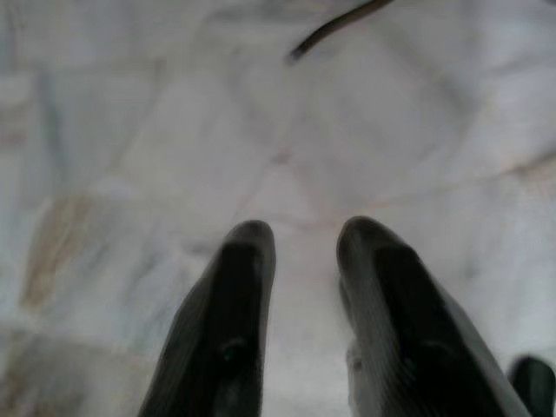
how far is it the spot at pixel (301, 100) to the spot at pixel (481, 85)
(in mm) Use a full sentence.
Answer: The distance separating the spot at pixel (301, 100) and the spot at pixel (481, 85) is roughly 414 millimetres.
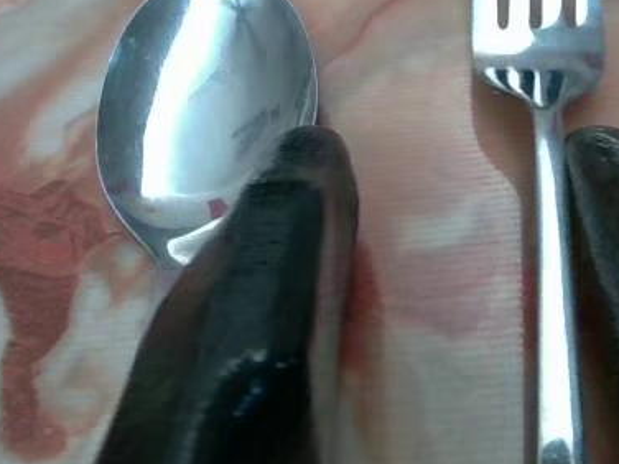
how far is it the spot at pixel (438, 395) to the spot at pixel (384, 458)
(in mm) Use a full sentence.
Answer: The distance separating the spot at pixel (438, 395) and the spot at pixel (384, 458) is roughly 11 millimetres.
